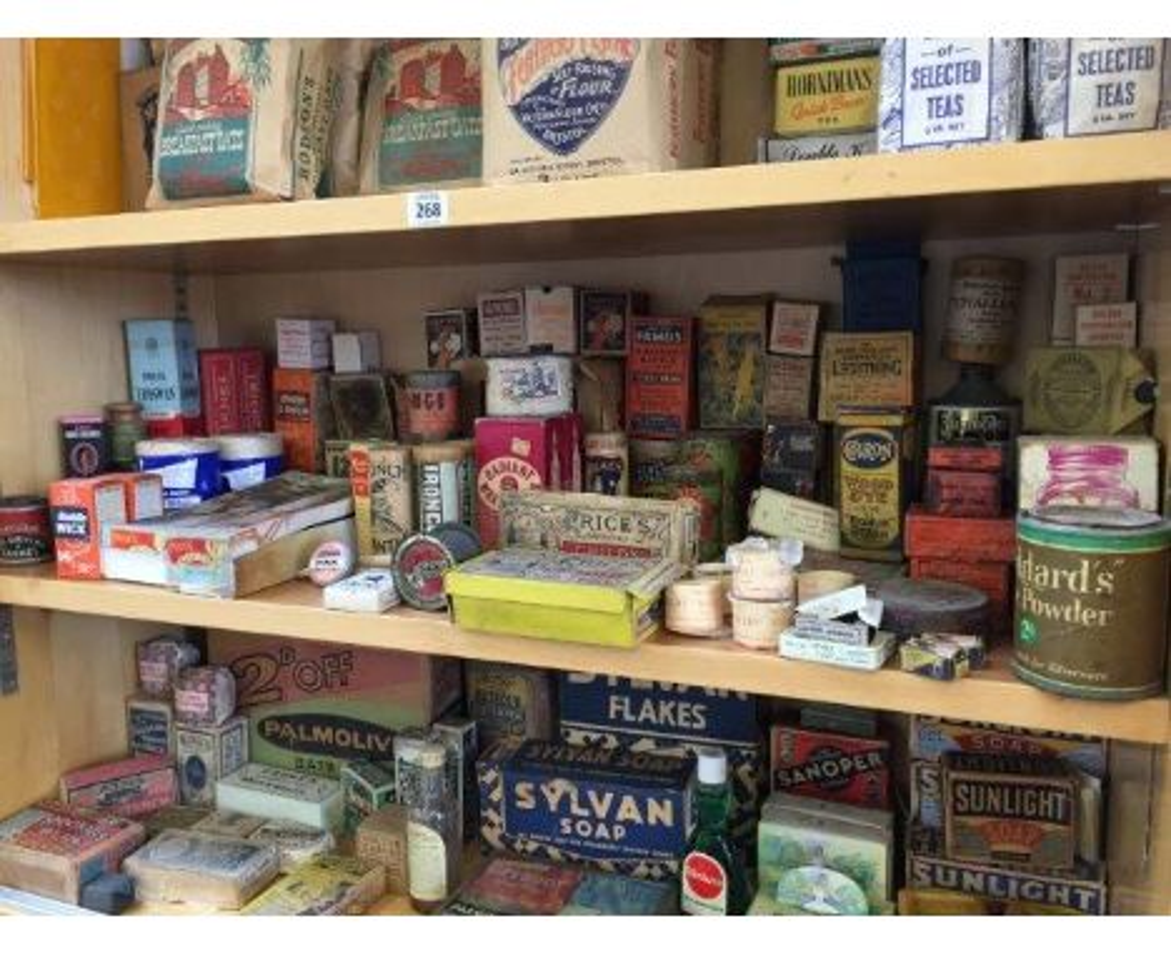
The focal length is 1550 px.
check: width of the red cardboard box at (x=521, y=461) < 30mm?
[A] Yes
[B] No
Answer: B
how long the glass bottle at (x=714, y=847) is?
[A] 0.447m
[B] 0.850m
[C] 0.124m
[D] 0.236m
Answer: C
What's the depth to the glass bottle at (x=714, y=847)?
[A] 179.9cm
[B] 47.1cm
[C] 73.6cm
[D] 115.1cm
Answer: D
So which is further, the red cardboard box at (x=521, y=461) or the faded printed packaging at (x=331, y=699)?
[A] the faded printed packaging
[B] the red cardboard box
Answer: A
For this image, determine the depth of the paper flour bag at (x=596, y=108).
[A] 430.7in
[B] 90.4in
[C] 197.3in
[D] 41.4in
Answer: D
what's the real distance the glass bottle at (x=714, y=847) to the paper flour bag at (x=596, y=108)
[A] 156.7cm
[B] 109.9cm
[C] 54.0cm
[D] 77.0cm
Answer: C
